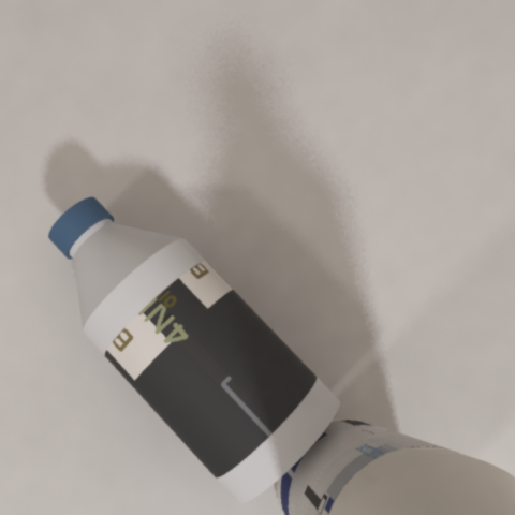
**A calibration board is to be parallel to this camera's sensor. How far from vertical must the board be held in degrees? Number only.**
79

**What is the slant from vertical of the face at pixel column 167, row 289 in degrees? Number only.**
74

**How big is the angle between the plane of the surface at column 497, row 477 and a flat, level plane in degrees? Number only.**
62

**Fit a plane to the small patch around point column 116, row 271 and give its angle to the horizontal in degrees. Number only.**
34

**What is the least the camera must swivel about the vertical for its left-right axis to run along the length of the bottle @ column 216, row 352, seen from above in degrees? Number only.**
46

